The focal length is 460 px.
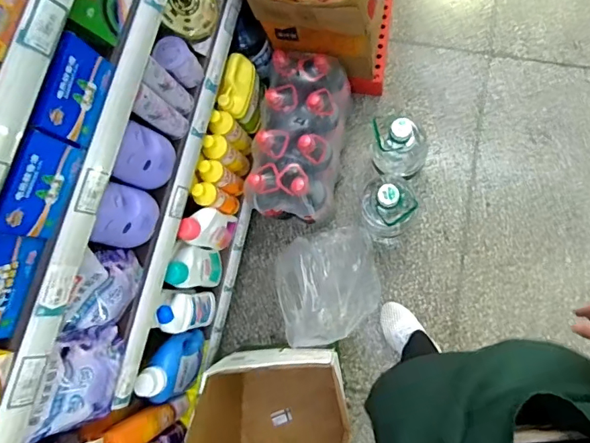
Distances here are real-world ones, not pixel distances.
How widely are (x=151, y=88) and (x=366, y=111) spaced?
0.723 m

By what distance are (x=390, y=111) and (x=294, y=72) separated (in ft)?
1.298

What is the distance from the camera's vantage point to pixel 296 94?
111.4 cm

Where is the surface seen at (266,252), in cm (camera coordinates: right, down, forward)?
(-7.6, 8.5, 139.8)

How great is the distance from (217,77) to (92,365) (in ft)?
1.995

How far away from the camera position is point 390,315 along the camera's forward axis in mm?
1280

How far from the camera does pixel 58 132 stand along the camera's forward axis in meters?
0.639

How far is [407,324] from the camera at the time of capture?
1.271 metres

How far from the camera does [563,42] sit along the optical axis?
1305 millimetres

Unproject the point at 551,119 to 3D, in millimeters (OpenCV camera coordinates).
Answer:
(791, -311, 1284)

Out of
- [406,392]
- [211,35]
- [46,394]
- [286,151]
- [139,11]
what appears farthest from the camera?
[286,151]

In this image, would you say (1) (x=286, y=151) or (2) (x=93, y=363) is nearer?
(2) (x=93, y=363)

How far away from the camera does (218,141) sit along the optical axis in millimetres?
1076

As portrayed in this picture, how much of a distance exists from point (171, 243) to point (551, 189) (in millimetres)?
1055

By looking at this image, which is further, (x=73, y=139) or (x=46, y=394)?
(x=46, y=394)

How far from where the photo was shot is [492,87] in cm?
132.8

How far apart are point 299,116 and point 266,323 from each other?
0.621 m

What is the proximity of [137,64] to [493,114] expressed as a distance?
1.038 metres

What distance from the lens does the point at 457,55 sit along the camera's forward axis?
1364 mm

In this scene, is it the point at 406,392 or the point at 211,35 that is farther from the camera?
the point at 211,35

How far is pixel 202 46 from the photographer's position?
98.4cm

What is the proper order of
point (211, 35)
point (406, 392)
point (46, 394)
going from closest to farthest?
point (406, 392) < point (46, 394) < point (211, 35)

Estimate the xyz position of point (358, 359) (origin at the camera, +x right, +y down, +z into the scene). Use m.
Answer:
(0.188, 0.382, 1.314)
